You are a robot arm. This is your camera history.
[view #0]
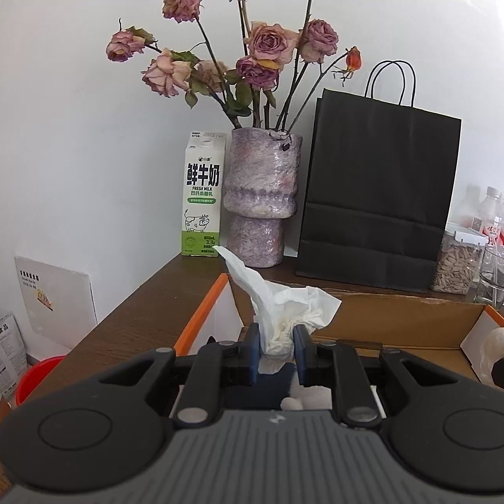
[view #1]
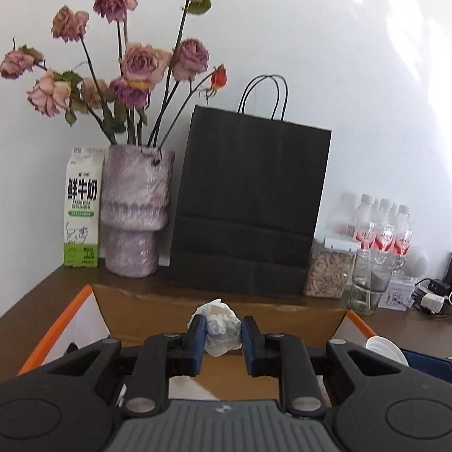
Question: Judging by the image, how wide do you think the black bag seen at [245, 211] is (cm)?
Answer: 25.4 centimetres

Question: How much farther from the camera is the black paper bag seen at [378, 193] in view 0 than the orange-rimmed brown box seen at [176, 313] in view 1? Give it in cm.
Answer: 13.9 centimetres

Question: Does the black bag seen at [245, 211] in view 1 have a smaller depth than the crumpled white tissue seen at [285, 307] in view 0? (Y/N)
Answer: N

